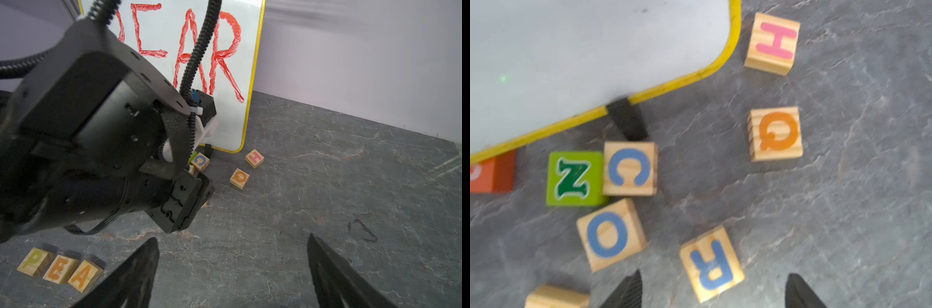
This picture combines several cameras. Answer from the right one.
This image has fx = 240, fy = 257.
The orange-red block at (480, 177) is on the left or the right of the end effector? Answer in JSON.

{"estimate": "left"}

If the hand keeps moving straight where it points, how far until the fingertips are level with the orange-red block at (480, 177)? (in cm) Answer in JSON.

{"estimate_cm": 5.4}

